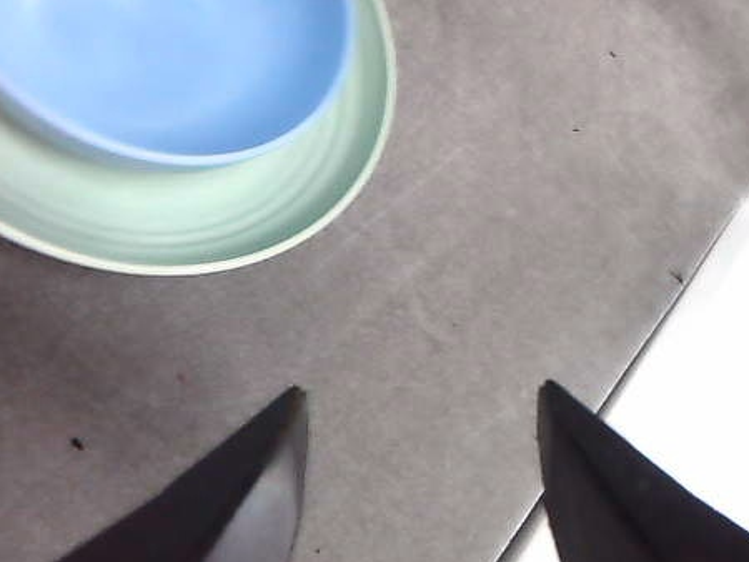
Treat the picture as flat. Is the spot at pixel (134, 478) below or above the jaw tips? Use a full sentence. The spot at pixel (134, 478) appears below the jaw tips in the picture.
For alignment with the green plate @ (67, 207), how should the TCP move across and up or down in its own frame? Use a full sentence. The in-plane displacement from the gripper axis to the green plate @ (67, 207) amounts to 0.142 meters to the left and 0.027 meters down.
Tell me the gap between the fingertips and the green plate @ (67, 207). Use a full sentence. The distance from the fingertips to the green plate is 0.228 meters.
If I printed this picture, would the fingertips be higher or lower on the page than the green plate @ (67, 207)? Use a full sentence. In the picture, the fingertips appear lower than the green plate @ (67, 207).
